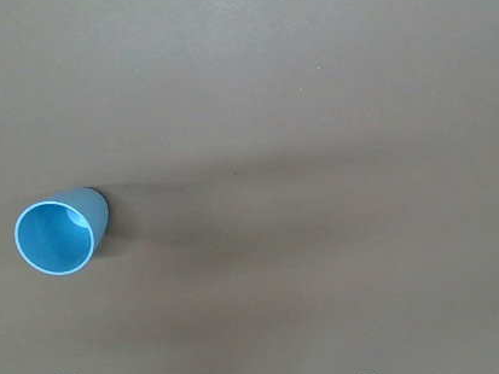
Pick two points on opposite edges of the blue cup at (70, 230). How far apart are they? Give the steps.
Actual size ≈ 10.1 cm
Edge pixels: (21, 253), (107, 213)
Size in pixels = √((107 - 21)² + (253 - 213)²) = 95 px
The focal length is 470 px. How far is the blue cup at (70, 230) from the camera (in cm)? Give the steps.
Depth = focal length × actual size / size in pixels = 470 × 10.1 / 95 = 50.0 cm
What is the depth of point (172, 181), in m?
0.56
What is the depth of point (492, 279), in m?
0.61
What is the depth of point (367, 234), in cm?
58.8
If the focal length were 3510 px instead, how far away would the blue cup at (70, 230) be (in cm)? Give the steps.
Depth = focal length × actual size / size in pixels = 3510 × 10.1 / 95 = 373.2 cm
